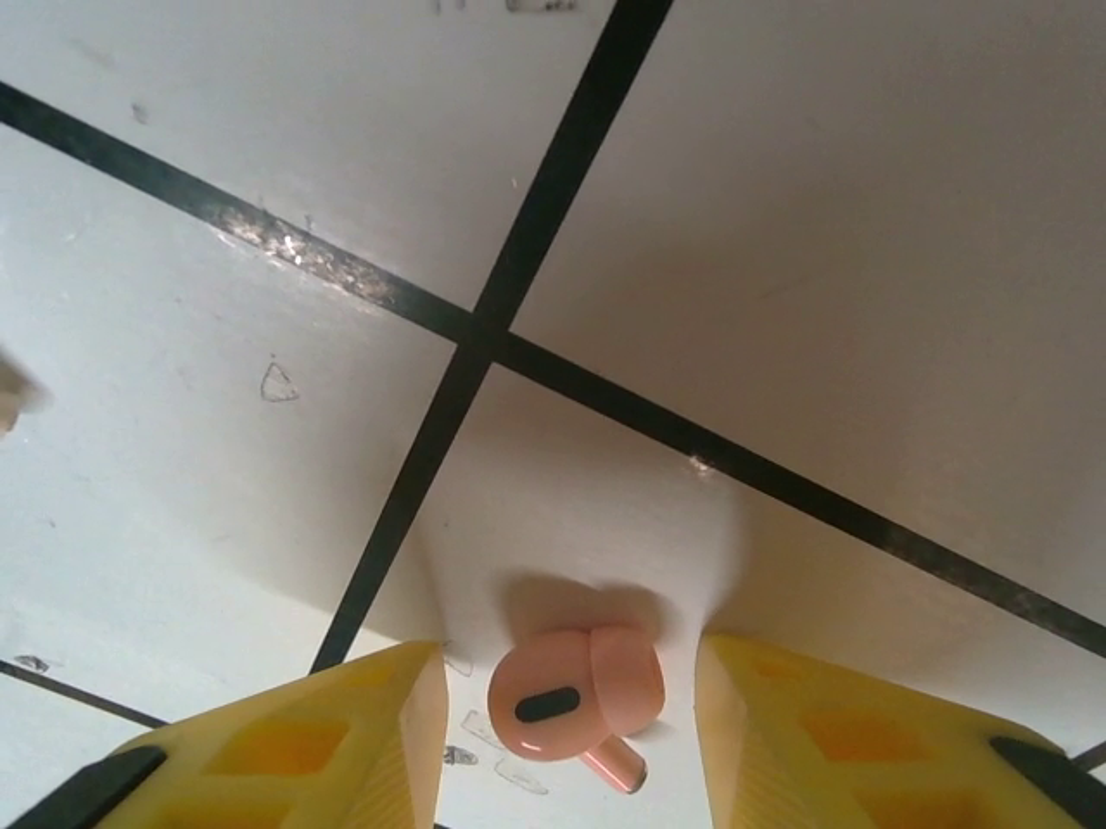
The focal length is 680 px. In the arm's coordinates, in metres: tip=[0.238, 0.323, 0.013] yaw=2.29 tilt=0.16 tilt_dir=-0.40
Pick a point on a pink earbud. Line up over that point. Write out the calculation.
Pink earbud: at (571, 691)
Spot straight below the gripper: (567, 673)
Error right in the image ≈ 0.001 m
Error up in the image ≈ 0.006 m (as if seen from straight overhead; perspective puts the point's pixel below the landing spot)
Image right, in the arm's axes = (cos(yaw), sin(yaw)) = (cos(2.29), sin(2.29)) = (-0.659, 0.752)
Image up, in the arm's axes = (-sin(yaw), cos(yaw)) = (-0.752, -0.659)
Move = error right · image right + error up · image up = 0.001 · (-0.659, 0.752) + 0.006 · (-0.752, -0.659) = (-0.005, -0.003) m
Target = tip + move = (0.238, 0.323) + (-0.005, -0.003) = (0.233, 0.320) m
Distance to move = √((-0.005)² + (-0.003)²) = 0.006 m
Already lined up (within 0.02 m)? 0.006 < 0.02, so yes
